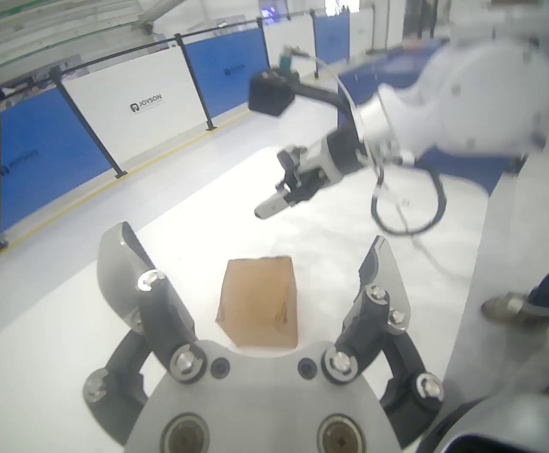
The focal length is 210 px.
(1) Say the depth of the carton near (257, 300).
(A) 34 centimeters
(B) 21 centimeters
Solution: B
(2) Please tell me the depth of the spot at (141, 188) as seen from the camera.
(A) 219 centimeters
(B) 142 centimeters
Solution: A
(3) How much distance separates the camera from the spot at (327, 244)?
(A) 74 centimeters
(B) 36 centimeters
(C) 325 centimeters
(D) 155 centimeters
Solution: B
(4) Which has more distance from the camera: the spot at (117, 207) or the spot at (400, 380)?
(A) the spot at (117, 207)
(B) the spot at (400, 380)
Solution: A
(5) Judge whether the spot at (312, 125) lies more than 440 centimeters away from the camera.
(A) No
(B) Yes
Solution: A
